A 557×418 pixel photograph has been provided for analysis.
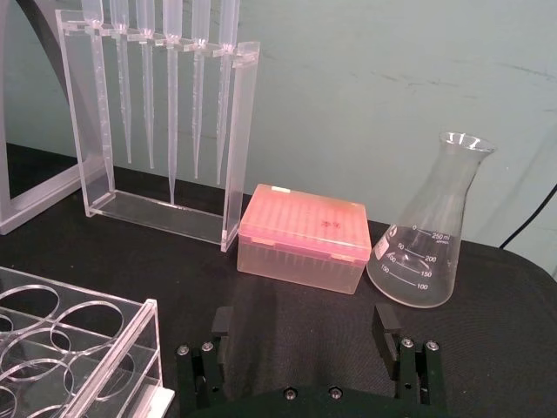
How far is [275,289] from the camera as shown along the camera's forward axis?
31.1 centimetres

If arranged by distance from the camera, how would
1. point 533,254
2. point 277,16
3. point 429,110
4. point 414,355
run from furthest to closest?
point 533,254
point 429,110
point 277,16
point 414,355

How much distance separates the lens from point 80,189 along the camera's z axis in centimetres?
40.2

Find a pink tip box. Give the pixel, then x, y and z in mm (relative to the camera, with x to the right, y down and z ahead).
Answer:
(305, 236), at (24, 23, 297)

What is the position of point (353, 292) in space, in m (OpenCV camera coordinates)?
(0.070, 0.077, 0.318)

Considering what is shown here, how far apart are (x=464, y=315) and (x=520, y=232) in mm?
597

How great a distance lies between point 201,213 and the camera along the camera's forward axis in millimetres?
384

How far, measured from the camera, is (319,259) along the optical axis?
30.4cm

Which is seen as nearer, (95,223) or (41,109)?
(95,223)

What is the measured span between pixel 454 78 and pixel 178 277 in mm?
584

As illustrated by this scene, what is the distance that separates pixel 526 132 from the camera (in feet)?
2.098

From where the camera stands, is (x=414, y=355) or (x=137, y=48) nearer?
(x=414, y=355)

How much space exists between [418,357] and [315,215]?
19.9cm

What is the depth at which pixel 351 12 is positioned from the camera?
22.67 inches

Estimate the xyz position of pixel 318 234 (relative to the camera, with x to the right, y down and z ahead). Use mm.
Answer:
(35, 22, 301)

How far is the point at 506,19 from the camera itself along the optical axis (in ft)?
1.803

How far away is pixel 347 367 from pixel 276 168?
1.787 ft

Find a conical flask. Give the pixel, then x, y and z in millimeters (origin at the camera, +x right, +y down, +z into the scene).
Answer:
(429, 238), at (129, 24, 291)

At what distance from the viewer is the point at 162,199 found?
0.405 m
